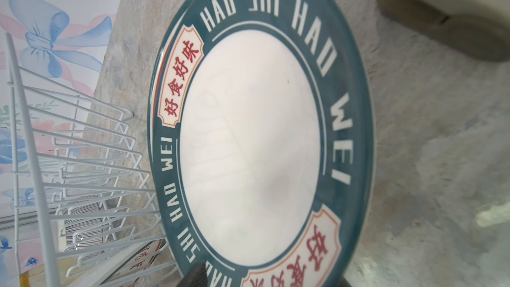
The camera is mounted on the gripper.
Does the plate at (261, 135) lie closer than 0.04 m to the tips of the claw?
no
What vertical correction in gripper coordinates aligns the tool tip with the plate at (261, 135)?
0.041 m up
